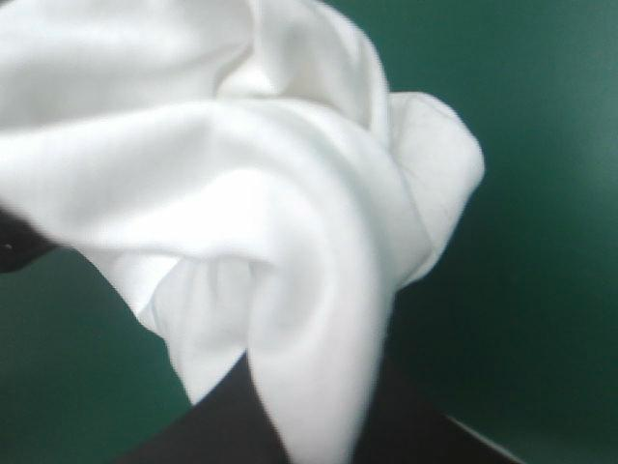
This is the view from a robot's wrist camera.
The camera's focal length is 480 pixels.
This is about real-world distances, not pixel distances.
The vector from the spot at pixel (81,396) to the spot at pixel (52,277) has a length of 8.5cm.
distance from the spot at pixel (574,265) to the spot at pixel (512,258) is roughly 1.6cm
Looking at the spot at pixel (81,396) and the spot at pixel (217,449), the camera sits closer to the spot at pixel (217,449).
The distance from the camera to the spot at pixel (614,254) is 12.0cm.
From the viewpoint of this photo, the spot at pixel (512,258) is 13.7cm away.
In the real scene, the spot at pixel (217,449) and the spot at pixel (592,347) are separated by 10.7cm, point to point.
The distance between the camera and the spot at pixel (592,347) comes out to 12.5cm.
